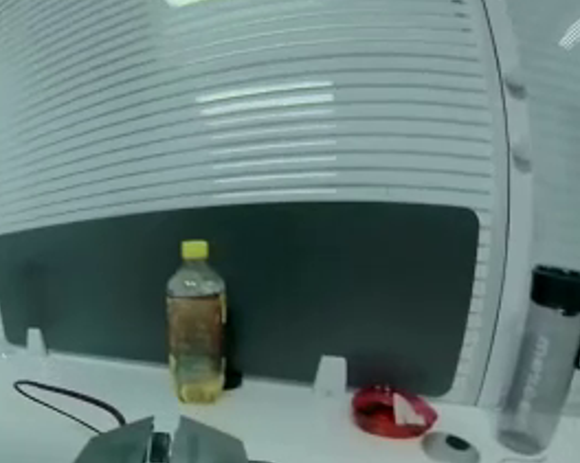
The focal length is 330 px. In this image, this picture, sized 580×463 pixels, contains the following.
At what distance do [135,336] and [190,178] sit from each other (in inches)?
10.38

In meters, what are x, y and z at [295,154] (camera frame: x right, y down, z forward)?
(0.009, -0.104, 0.490)

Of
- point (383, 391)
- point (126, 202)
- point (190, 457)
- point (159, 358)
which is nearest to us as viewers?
point (190, 457)

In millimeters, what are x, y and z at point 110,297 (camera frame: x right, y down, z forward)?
(-278, 93, 469)

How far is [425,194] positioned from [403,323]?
6.54 inches

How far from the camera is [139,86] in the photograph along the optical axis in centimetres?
51.7

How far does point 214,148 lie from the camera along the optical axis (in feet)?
1.649

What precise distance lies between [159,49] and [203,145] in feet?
0.603

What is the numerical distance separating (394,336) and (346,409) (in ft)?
0.362

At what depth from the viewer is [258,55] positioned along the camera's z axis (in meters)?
0.498

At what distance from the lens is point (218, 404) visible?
0.377 m

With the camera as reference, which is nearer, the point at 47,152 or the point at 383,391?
the point at 383,391

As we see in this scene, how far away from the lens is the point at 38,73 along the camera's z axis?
0.540 m

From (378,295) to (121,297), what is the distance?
37.0cm

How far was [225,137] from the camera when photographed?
50.1 cm

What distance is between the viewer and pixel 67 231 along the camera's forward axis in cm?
47.5

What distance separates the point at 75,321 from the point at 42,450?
0.970ft

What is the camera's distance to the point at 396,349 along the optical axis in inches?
17.07

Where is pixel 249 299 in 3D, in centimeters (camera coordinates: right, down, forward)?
(-5.2, 9.0, 45.1)

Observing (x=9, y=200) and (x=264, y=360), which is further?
(x=9, y=200)

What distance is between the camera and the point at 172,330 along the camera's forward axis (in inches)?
14.64

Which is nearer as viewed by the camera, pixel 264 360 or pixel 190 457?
pixel 190 457

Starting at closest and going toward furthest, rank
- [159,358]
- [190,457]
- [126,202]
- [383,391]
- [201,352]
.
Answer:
[190,457] < [201,352] < [383,391] < [159,358] < [126,202]
